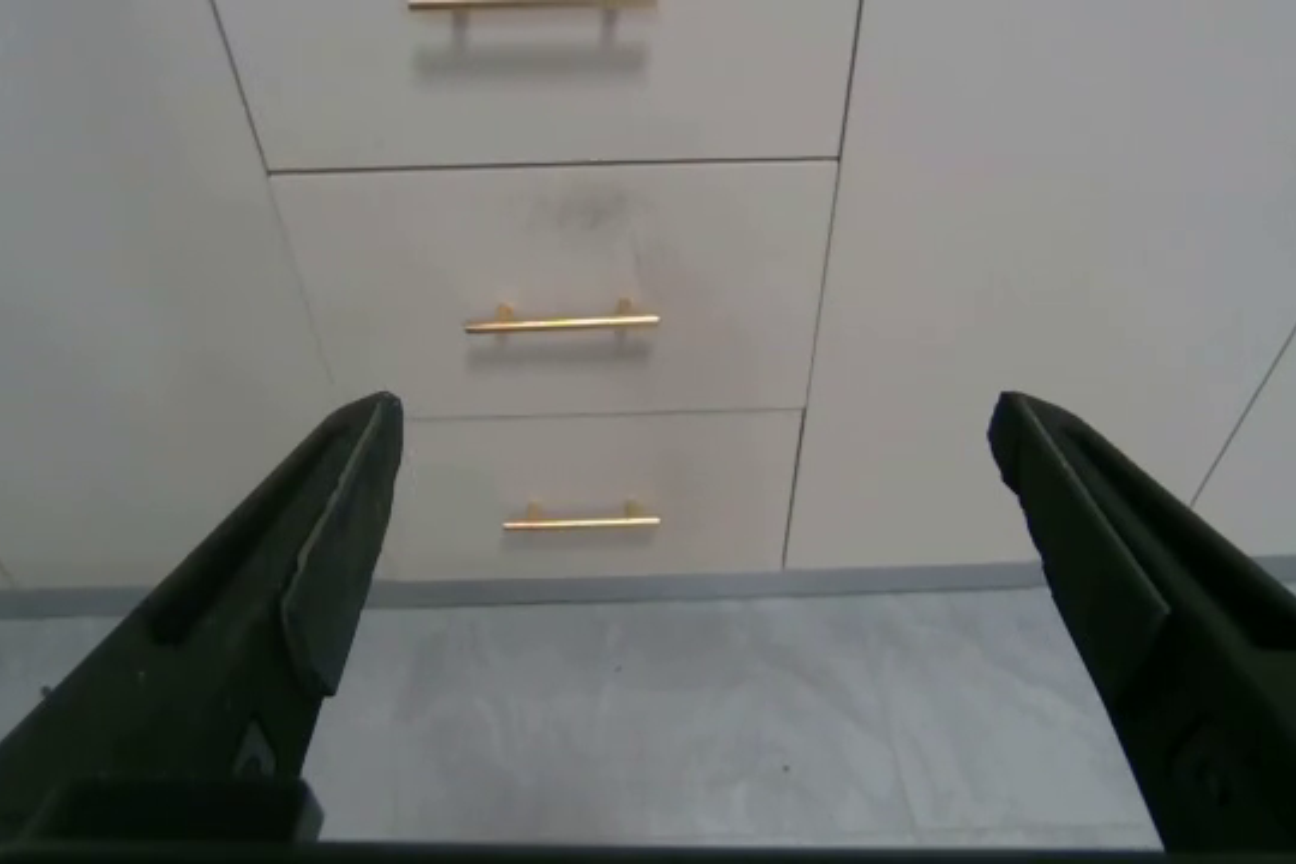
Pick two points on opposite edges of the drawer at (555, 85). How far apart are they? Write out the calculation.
Actual size ≈ 39.0 cm
Edge pixels: (243, 85), (846, 85)
Size in pixels = 846 - 243 = 603 px
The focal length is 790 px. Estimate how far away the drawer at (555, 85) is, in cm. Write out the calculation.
Depth = focal length · actual size / size in pixels = 790 · 39.0 / 603 = 51.1 cm
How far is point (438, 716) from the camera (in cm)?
81.4
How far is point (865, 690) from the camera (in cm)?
84.1
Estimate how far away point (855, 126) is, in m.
0.537
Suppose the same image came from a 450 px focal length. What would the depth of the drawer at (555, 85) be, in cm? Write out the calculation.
Depth = focal length · actual size / size in pixels = 450 · 39.0 / 603 = 29.1 cm
